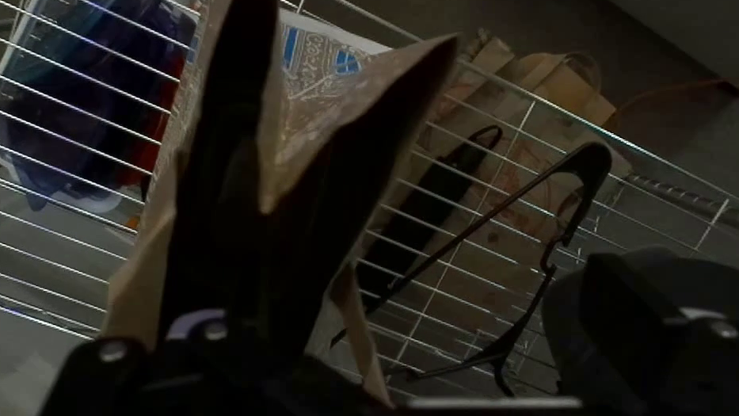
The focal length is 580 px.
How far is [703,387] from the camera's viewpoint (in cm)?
9.5

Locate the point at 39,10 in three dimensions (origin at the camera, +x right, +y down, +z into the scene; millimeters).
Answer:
(-380, -228, 647)

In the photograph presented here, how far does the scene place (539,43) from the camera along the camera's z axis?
162.8 cm

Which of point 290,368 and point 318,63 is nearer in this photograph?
point 290,368

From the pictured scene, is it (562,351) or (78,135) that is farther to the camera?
(78,135)

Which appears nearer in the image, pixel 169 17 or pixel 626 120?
pixel 169 17

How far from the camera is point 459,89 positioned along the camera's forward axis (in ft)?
2.811

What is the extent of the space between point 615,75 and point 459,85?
3.311 ft

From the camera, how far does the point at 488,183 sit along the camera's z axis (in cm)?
87.4

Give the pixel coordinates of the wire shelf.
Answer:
(13, 310)

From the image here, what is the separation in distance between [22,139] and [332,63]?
1.378 ft

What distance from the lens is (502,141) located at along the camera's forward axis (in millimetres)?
878

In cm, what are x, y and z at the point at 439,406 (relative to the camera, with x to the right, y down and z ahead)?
(1.2, 3.3, 9.6)

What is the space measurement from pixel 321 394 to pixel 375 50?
1.510 feet

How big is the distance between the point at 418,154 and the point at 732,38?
2.942ft

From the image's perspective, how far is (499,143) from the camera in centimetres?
87.7

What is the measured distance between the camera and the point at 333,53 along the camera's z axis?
0.496 metres

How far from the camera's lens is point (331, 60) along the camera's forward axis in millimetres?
492
